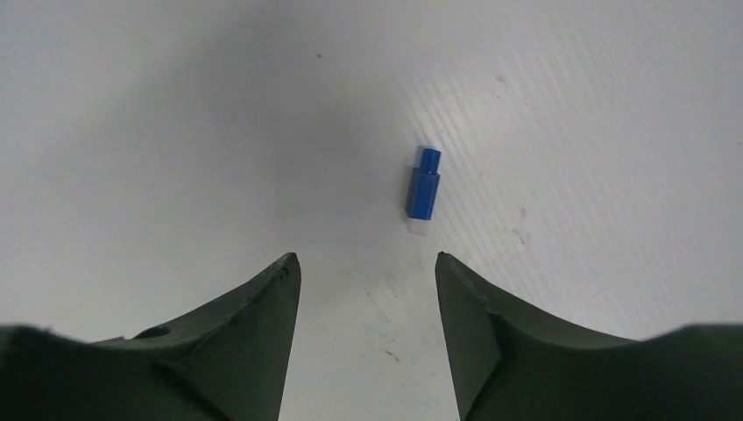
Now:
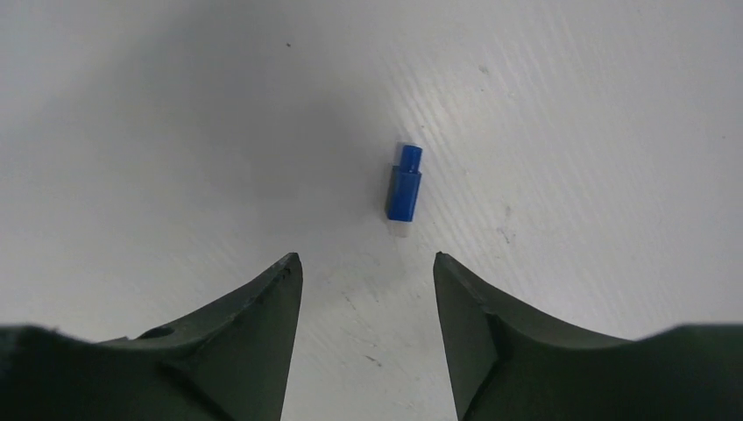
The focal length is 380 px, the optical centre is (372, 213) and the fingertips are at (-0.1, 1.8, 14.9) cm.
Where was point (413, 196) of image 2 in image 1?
[432, 196]
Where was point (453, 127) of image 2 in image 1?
[470, 132]
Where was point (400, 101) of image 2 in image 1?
[421, 107]
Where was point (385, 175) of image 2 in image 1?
[405, 176]
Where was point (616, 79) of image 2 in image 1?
[629, 87]
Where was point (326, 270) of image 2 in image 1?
[348, 266]
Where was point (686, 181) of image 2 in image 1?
[701, 187]
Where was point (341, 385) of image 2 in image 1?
[360, 378]
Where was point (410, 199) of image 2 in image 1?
[429, 199]
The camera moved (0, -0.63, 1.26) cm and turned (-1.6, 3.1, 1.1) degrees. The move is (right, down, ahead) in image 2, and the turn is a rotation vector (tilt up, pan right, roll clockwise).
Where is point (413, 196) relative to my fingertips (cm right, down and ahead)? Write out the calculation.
Same point in image 1: (432, 196)
Lens distortion: small
Without the rotation = (432, 196) rotated by (1.6, -3.1, -1.1) degrees = (411, 185)
Parallax in y = 185 - 196 = -11 px
Pixels from centre = 185 - 213 = -28 px
Depth = (focal length * move down - pixels from centre * move ahead) / parallax = (380 * (-0.63) - (-28) * 1.26) / (-11) = (-239.4 - (-35.28)) / (-11) = -204.12 / (-11) = 18.6 cm
Right of the camera = (x - centre x) * depth / focal length = (413 - 372) * 18.6 / 380 = 2.0 cm
Down from the camera = (y - centre y) * depth / focal length = (196 - 213) * 18.6 / 380 = -0.8 cm
Offset = (right, down, depth) - fingertips = (2.0, -0.8, 18.6) - (-0.1, 1.8, 14.9) = (2.1, -2.6, 3.7) cm
Between the fingers? no
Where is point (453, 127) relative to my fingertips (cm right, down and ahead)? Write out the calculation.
Same point in image 1: (470, 132)
Lens distortion: small
Without the rotation = (470, 132) rotated by (1.6, -3.1, -1.1) degrees = (447, 120)
Parallax in y = 120 - 127 = -7 px, too small to triangulate
Estimated depth ~ 17.9 cm
Right of the camera = (x - centre x) * depth / focal length = (453 - 372) * 17.9 / 380 = 3.8 cm
Down from the camera = (y - centre y) * depth / focal length = (127 - 213) * 17.9 / 380 = -4.1 cm
Offset = (right, down, depth) - fingertips = (3.8, -4.1, 17.9) - (-0.1, 1.8, 14.9) = (3.9, -5.9, 3.0) cm
Between the fingers? no
